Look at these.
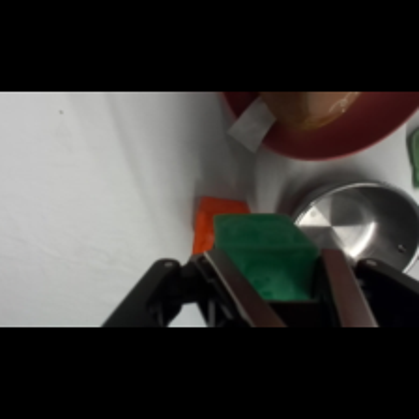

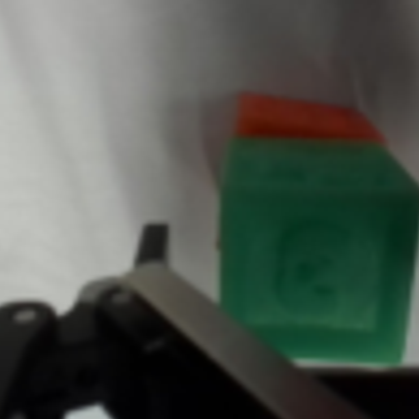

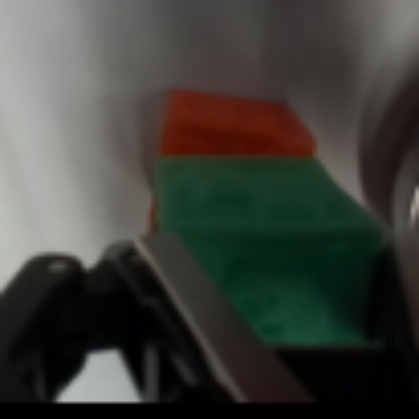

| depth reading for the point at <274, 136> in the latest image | 18.7cm |
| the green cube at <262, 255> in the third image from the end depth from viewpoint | 11.8cm |
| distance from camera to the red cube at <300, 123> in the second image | 20.9cm |
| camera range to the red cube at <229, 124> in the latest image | 19.2cm |
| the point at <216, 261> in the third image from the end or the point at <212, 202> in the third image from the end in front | The point at <216, 261> in the third image from the end |
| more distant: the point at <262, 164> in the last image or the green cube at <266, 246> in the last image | The point at <262, 164> in the last image |
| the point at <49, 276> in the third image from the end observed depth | 31.1cm |
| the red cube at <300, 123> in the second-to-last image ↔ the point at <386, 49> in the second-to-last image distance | 5.6cm |
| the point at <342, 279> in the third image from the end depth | 9.0cm |
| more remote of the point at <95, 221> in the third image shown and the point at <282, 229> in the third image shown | The point at <95, 221> in the third image shown |
